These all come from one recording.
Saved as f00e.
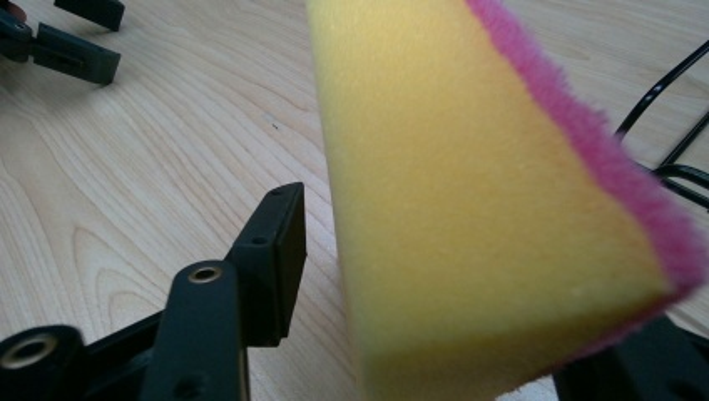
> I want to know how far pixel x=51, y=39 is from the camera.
About 20.6 centimetres from the camera.
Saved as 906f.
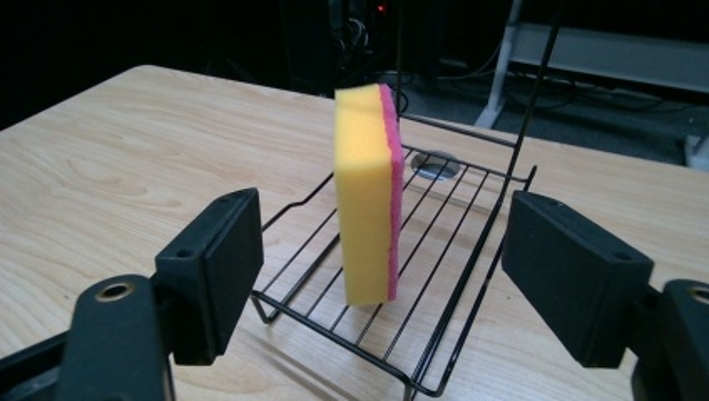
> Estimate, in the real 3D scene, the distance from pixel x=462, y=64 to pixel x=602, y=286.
I get 201.4 centimetres.
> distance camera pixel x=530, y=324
Depth: 24.1 centimetres.
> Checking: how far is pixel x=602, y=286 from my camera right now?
Pixel x=602, y=286 sits about 6.7 centimetres away.
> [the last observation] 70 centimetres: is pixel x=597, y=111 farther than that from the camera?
yes
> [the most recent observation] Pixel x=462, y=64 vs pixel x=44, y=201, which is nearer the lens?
Should be pixel x=44, y=201.
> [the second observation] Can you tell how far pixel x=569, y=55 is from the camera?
Roughly 135.6 centimetres.
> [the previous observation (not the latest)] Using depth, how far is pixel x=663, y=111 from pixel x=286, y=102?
~21.1 centimetres
